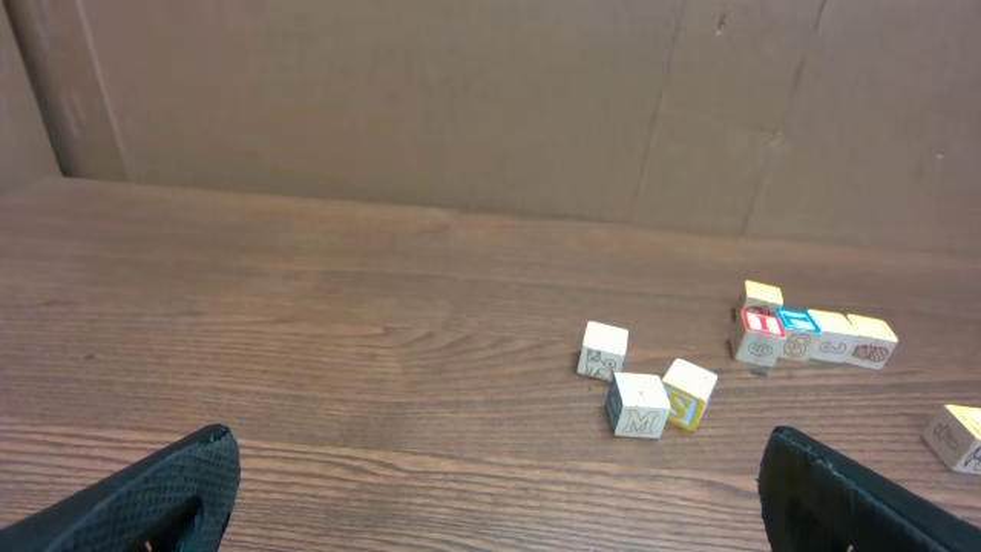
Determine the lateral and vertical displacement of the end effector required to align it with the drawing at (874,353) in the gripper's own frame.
right: 12.2 inches, down: 6.2 inches
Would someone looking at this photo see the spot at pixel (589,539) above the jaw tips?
no
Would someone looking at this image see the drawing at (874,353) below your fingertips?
no
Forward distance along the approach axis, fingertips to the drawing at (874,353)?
approx. 10.3 inches
